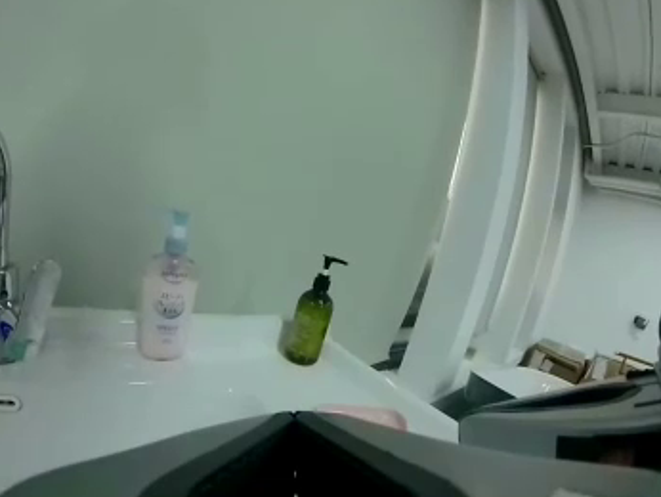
breadth of the pink bottle:
6.7 centimeters
the pink bottle camera depth:
32.7 centimeters
